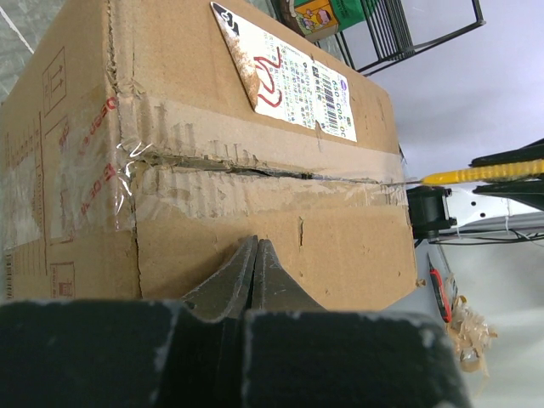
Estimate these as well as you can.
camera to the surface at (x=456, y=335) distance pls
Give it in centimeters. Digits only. 89
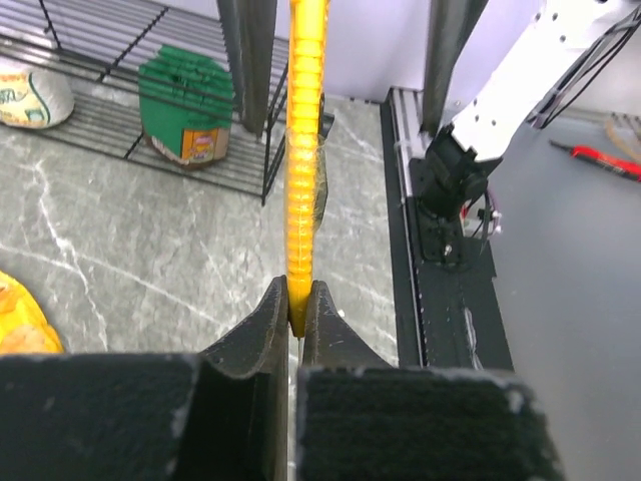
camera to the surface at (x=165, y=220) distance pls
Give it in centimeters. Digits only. 53
